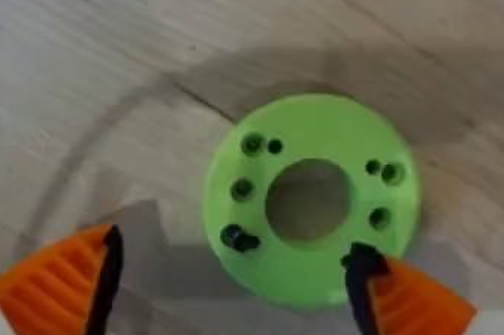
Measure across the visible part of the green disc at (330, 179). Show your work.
True span ≈ 8.7 cm
Edge pixels: (225, 266), (394, 128)
Span in the image = √((394 - 225)² + (266 - 128)²) = 218 px
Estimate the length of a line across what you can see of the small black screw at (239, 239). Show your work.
True span ≈ 1.5 cm
Edge pixels: (223, 229), (253, 249)
Span in the image = √((253 - 223)² + (249 - 229)²) = 36 px
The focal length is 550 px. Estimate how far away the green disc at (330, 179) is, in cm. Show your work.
Distance from the camera = focal length · true span / span in the image = 550 · 8.7 / 218 = 21.9 cm
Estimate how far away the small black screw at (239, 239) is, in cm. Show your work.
Distance from the camera = focal length · true span / span in the image = 550 · 1.5 / 36 = 22.9 cm
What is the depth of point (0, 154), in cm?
23.8
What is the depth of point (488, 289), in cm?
24.6
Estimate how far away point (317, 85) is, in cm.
23.0
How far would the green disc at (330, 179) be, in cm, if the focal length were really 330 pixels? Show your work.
Distance from the camera = focal length · true span / span in the image = 330 · 8.7 / 218 = 13.2 cm
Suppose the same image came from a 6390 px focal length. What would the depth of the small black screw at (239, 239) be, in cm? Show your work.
Distance from the camera = focal length · true span / span in the image = 6390 · 1.5 / 36 = 266.2 cm
